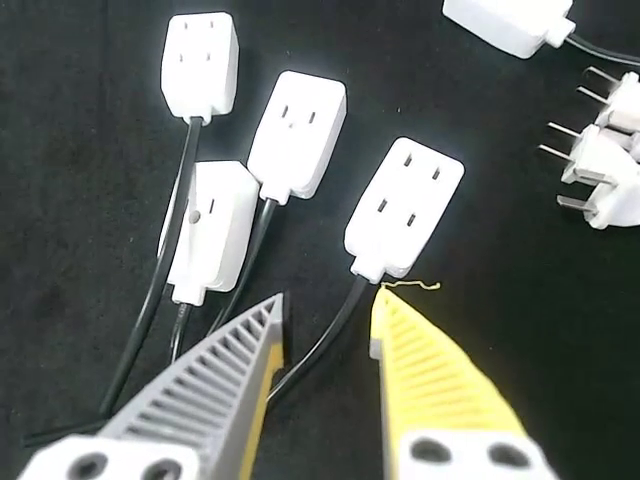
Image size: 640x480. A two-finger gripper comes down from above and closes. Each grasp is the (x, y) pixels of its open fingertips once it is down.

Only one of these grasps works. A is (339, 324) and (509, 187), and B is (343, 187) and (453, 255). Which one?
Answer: B

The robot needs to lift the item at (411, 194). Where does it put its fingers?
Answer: [[334, 201], [451, 261]]

